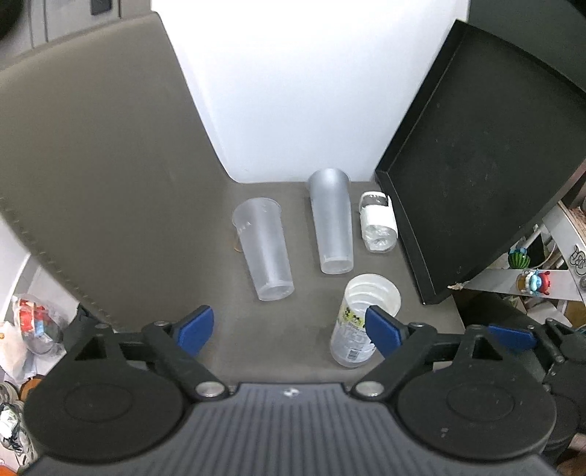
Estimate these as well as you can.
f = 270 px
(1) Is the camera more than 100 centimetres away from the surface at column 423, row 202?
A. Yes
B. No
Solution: B
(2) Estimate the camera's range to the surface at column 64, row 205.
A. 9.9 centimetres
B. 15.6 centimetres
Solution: B
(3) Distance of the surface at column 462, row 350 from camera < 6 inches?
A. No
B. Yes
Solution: B
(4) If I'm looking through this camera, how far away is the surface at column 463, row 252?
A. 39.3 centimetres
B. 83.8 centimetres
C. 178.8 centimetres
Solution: A
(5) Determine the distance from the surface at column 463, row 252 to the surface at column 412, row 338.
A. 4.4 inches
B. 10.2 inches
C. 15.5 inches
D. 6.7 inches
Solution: C
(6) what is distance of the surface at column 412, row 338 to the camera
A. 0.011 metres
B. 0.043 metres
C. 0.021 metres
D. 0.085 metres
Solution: D
